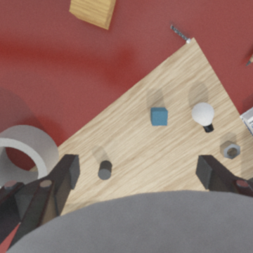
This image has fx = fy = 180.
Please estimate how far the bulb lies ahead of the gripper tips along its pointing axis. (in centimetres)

13.4 cm

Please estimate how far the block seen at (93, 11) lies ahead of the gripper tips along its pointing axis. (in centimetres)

12.3 cm

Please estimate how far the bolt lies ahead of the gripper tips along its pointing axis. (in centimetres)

15.7 cm

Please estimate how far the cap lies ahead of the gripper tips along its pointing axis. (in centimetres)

14.2 cm

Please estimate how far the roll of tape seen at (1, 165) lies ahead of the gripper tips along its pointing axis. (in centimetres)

15.1 cm

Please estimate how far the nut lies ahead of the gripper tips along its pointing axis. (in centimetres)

15.9 cm

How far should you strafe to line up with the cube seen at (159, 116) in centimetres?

4.1 cm right

